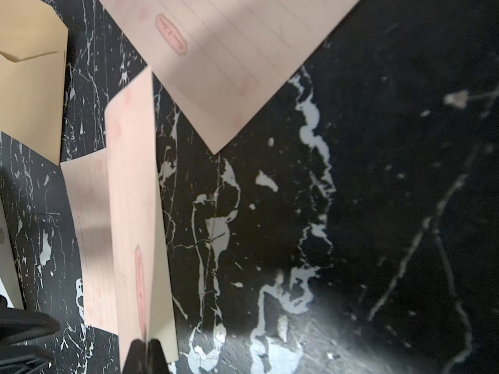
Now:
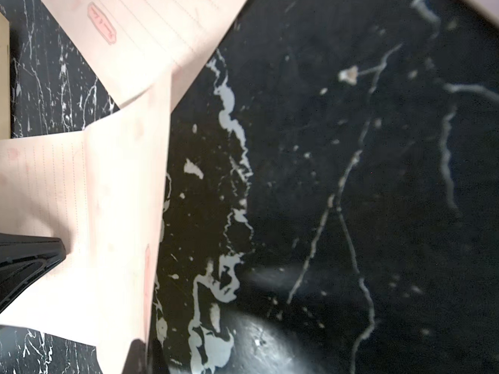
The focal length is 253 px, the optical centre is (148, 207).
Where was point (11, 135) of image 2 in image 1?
[61, 137]
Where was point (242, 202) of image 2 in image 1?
[322, 217]
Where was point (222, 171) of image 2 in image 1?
[300, 185]
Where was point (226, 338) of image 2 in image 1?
[294, 349]
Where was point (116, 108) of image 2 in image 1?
[182, 117]
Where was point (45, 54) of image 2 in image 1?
[105, 61]
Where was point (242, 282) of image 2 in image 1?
[316, 295]
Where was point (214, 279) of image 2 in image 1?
[284, 290]
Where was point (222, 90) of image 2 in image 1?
[305, 106]
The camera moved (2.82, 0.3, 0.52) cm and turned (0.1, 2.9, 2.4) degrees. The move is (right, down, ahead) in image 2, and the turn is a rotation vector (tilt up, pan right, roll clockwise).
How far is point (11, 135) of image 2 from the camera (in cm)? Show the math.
Match in image 1: (61, 137)
Lens distortion: small
Without the rotation = (61, 137) rotated by (-0.1, -2.9, -2.4) degrees = (44, 140)
Shift in x = 44 - 11 = 33 px
Pixels from centre = 44 - 148 = -104 px
Depth = (focal length * move right - pixels from centre * move ahead) / shift = (253 * 2.82 - (-104) * 0.52) / 33 = (713.46 - (-54.08)) / 33 = 767.54 / 33 = 23.3 cm
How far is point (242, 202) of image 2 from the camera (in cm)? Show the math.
Match in image 1: (322, 217)
Lens distortion: small
Without the rotation = (322, 217) rotated by (-0.1, -2.9, -2.4) degrees = (304, 210)
Shift in x = 304 - 242 = 62 px
Pixels from centre = 304 - 148 = 156 px
Depth = (focal length * move right - pixels from centre * move ahead) / shift = (253 * 2.82 - 156 * 0.52) / 62 = (713.46 - 81.12) / 62 = 632.34 / 62 = 10.2 cm
